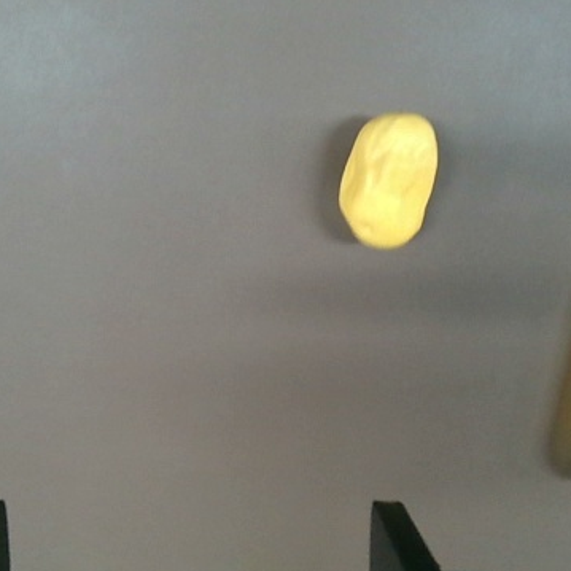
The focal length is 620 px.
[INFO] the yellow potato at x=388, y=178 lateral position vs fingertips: right 0.115 metres
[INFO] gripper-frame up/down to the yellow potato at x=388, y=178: up 0.126 metres
